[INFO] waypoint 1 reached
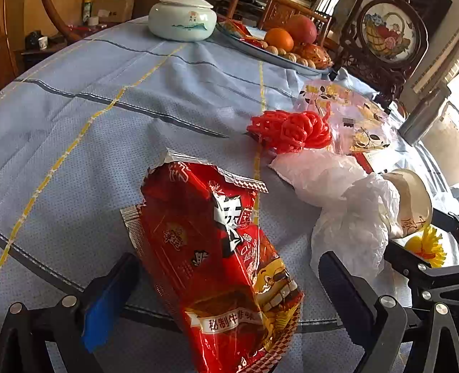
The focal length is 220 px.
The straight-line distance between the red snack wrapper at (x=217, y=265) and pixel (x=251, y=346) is 4 cm.
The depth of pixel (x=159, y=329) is 9 cm.
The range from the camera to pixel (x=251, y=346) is 7 cm.
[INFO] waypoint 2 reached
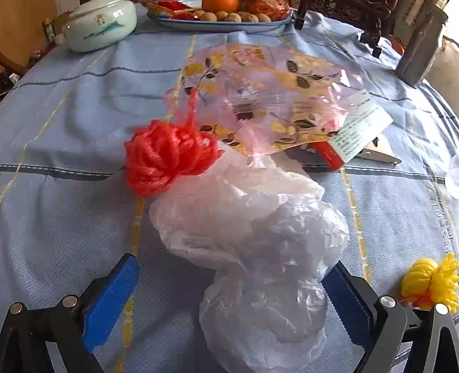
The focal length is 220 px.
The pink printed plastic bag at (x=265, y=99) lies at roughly 10 cm from the camera.
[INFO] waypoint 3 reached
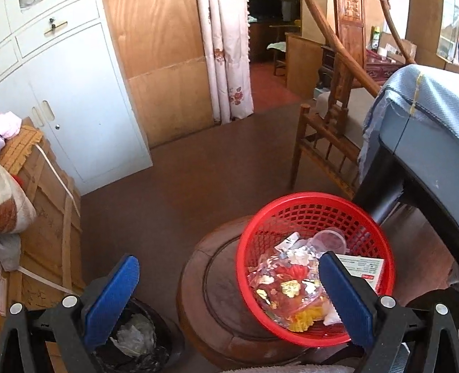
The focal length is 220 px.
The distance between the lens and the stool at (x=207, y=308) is 38 cm.
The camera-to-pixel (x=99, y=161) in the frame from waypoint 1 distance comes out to 14 cm.
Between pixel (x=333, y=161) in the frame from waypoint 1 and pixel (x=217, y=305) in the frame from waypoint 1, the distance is 15 cm.
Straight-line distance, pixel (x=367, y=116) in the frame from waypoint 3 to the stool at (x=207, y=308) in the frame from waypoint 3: 42 cm.
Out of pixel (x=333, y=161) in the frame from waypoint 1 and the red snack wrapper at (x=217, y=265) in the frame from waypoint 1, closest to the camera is the red snack wrapper at (x=217, y=265) in the frame from waypoint 1.
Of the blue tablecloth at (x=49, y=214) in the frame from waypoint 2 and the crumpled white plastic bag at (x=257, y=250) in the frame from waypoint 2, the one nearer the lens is the crumpled white plastic bag.
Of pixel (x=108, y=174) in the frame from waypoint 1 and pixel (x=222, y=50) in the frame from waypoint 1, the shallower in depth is pixel (x=108, y=174) in the frame from waypoint 1.
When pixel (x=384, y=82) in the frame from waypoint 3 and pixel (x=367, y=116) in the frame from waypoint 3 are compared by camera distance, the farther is pixel (x=384, y=82) in the frame from waypoint 3.
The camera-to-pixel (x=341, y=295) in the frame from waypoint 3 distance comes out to 8 cm.
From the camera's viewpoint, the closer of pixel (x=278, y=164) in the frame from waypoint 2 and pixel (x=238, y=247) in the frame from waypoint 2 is pixel (x=238, y=247) in the frame from waypoint 2.
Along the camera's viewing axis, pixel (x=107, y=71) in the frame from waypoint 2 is 23 cm out.
